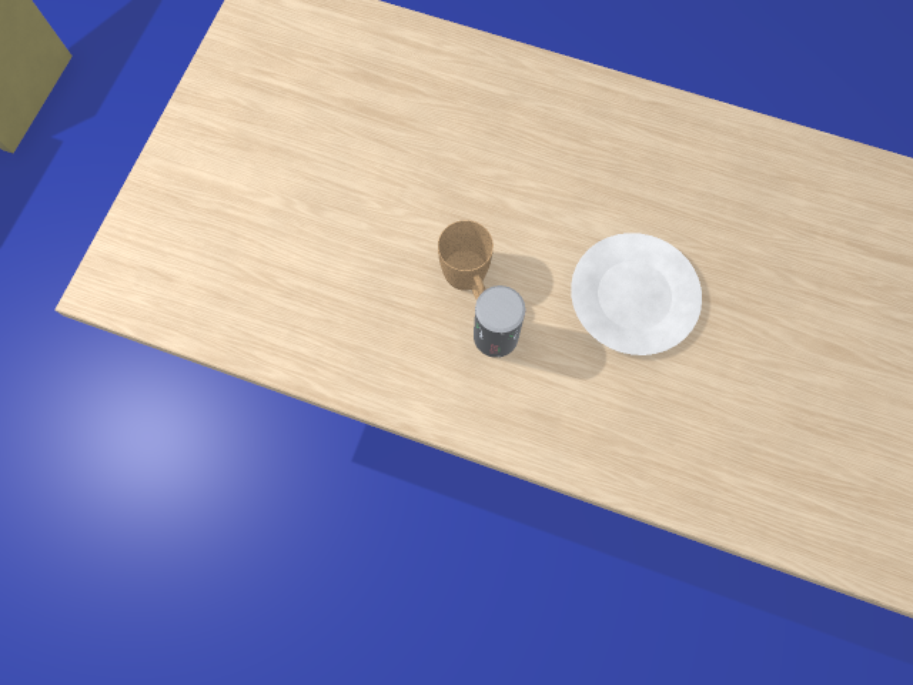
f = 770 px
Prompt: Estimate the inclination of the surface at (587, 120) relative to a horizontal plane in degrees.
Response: roughly 0 degrees

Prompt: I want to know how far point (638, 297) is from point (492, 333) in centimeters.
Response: roughly 26.3cm

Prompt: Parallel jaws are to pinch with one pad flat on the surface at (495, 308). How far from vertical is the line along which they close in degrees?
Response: roughly 0 degrees

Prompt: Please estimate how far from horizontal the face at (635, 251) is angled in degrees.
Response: roughly 17 degrees

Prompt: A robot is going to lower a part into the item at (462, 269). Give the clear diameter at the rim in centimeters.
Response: roughly 7.5cm

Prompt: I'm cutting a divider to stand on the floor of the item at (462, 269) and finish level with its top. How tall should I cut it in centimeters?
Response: roughly 8.4cm

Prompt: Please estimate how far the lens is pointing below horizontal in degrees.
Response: roughly 72 degrees

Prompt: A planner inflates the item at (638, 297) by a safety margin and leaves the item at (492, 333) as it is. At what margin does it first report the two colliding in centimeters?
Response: roughly 8.7cm

